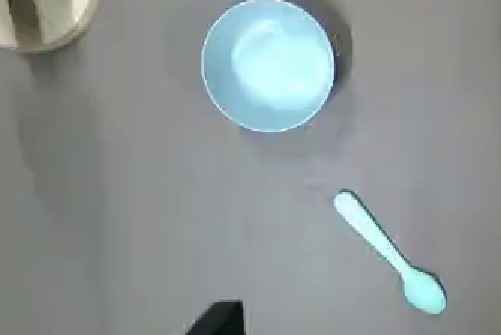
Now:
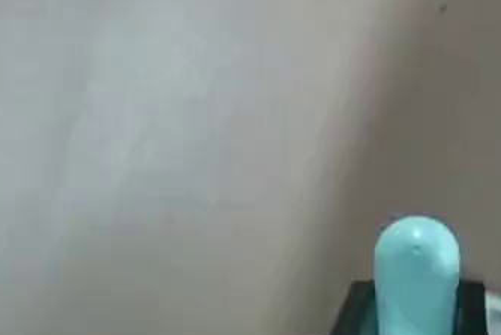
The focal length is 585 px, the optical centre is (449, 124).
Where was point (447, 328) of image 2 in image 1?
moved
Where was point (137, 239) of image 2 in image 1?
out of view
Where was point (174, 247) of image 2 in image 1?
out of view
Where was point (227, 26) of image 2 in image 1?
out of view
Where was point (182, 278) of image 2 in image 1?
out of view
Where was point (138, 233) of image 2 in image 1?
out of view
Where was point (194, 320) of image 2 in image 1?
out of view
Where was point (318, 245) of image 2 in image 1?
out of view
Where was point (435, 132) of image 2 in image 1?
out of view
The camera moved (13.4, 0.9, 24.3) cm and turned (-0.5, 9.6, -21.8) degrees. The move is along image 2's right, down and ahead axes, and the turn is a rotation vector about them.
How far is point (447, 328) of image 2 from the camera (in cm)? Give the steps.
Same point in image 1: it moved, so can't triangulate
Estimated depth ≈ 14.8 cm
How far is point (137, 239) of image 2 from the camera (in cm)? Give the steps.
Same point in image 1: out of view, so can't triangulate
Estimated depth ≈ 34.5 cm
